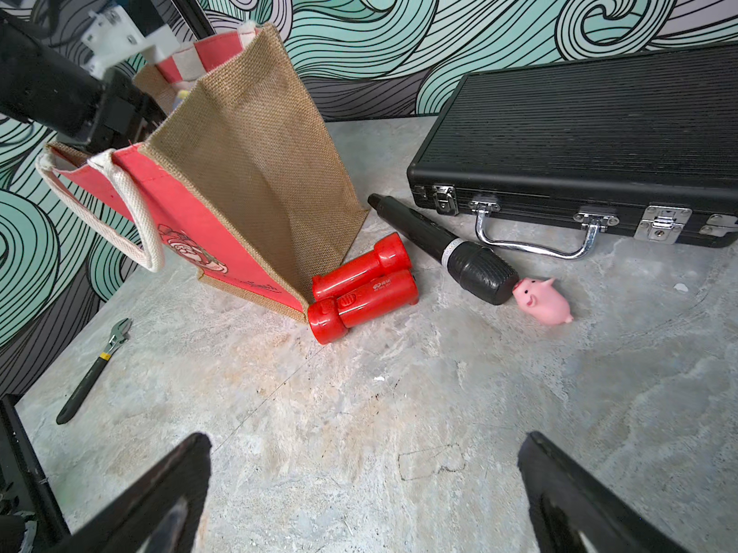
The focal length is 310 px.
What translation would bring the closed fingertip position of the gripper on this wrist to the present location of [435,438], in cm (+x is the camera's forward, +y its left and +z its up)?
(17.8, -6.1, -8.1)

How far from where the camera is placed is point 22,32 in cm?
22.1

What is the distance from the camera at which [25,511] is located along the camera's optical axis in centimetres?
35.5

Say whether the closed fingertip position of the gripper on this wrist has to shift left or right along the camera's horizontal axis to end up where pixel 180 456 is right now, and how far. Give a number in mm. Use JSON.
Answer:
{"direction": "left", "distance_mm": 48}

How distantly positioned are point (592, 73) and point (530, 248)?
214mm

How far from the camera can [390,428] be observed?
29.0 centimetres

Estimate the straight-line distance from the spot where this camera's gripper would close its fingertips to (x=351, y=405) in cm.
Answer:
23.1

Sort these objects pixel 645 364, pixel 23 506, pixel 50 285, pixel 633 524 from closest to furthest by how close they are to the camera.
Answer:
pixel 633 524 < pixel 645 364 < pixel 23 506 < pixel 50 285

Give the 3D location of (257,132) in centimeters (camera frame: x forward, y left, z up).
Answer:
(31.0, 11.4, 13.7)

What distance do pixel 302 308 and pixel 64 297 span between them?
52.2 centimetres

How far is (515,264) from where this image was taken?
33.8 centimetres

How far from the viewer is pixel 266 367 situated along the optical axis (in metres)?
0.375

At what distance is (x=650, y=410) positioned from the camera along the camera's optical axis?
239 mm

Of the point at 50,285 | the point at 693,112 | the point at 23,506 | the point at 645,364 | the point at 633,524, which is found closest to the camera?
the point at 633,524

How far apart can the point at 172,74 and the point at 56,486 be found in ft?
1.700

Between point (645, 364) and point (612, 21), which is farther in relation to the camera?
point (612, 21)

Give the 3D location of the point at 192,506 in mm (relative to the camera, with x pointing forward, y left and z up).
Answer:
(88, 51, -61)

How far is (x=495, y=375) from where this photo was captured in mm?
286

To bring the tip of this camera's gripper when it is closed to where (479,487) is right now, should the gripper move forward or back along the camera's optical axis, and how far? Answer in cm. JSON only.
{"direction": "forward", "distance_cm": 15.0}

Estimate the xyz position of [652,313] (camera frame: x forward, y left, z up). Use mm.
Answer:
(272, -239, -29)

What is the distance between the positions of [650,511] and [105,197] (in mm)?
509

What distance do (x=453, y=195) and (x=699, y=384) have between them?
0.254 meters

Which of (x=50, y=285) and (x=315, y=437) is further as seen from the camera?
(x=50, y=285)

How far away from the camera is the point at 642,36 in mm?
380

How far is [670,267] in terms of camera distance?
0.287 metres

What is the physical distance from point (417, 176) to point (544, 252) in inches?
6.32
